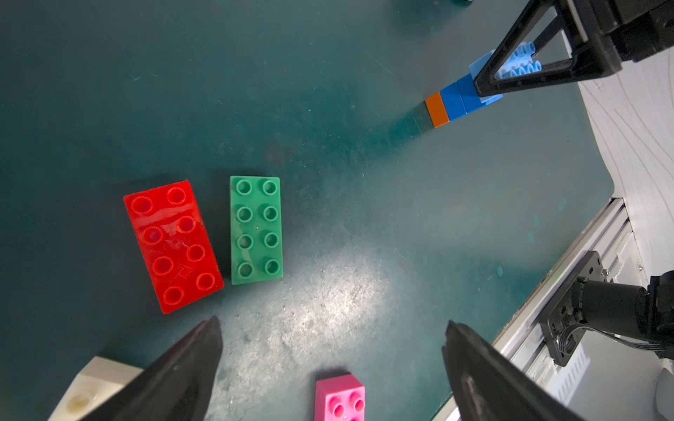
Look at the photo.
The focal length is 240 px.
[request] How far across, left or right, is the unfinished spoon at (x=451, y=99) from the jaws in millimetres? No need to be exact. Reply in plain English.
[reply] From here, 116 millimetres right.
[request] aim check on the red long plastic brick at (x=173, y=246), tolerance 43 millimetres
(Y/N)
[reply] N.
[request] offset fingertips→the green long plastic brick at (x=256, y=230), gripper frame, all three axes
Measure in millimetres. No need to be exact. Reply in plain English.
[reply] The move is 50 millimetres left, 7 millimetres up and 65 millimetres forward.
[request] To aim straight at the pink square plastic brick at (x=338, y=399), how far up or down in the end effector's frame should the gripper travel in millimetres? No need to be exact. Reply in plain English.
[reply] 94 millimetres down in the tool frame.
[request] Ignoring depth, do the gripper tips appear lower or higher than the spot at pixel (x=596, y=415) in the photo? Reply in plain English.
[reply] In the photo, the gripper tips appear higher than the spot at pixel (x=596, y=415).
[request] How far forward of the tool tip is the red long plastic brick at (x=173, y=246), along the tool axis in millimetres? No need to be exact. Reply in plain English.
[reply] Around 45 millimetres to go.
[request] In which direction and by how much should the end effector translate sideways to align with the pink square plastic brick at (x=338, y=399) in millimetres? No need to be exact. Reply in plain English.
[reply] 3 millimetres right, approximately.
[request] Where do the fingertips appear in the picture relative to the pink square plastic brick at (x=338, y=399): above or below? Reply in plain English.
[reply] The fingertips appear above the pink square plastic brick at (x=338, y=399) in the picture.
